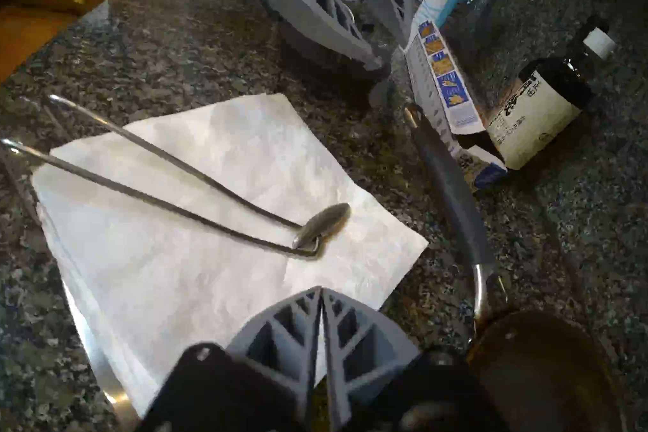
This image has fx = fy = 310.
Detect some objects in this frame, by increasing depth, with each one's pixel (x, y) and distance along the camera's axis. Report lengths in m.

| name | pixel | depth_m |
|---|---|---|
| white paper towel | [151, 284] | 0.127 |
| metal tongs | [308, 241] | 0.171 |
| dark glass bottle | [569, 74] | 0.276 |
| cardboard box | [441, 89] | 0.351 |

